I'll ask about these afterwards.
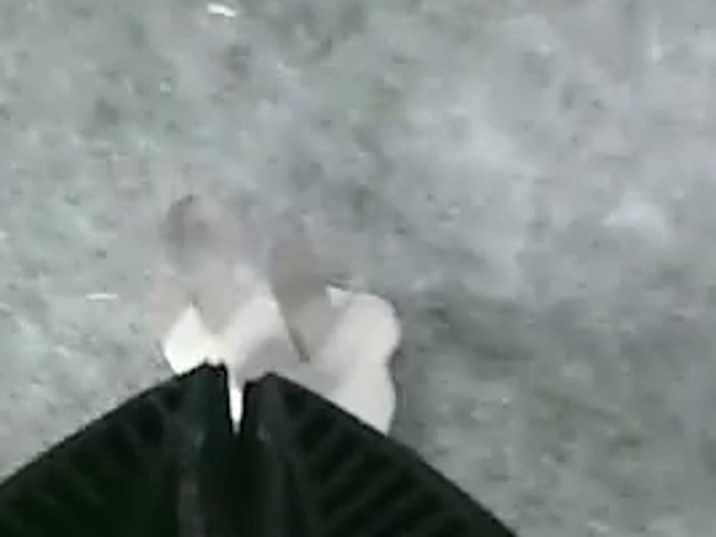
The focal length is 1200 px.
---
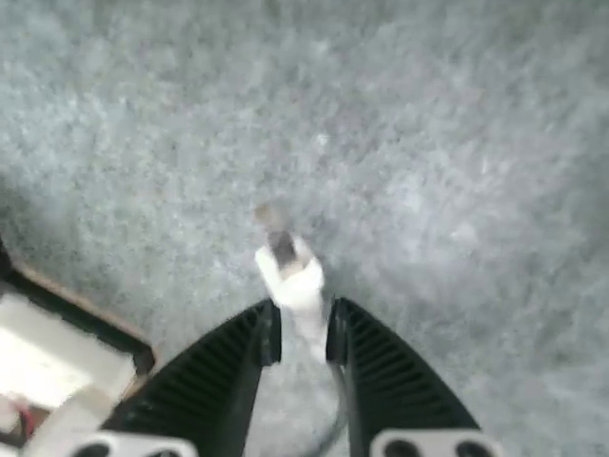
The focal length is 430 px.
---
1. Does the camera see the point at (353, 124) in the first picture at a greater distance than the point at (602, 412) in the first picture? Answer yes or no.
No.
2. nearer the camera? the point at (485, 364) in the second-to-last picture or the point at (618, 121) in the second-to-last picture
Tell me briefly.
Closer: the point at (618, 121) in the second-to-last picture
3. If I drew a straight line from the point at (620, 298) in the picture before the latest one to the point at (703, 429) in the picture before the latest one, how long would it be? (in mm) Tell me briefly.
About 22 millimetres.
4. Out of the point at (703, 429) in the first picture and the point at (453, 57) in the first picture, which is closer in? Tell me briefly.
The point at (453, 57) in the first picture is closer.
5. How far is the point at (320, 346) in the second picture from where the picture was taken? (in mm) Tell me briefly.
The point at (320, 346) in the second picture sits about 152 millimetres away.
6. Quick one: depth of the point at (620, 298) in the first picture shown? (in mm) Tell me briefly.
It's about 132 millimetres away.
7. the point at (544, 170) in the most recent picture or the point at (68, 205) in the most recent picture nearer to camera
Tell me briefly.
The point at (544, 170) in the most recent picture is closest.
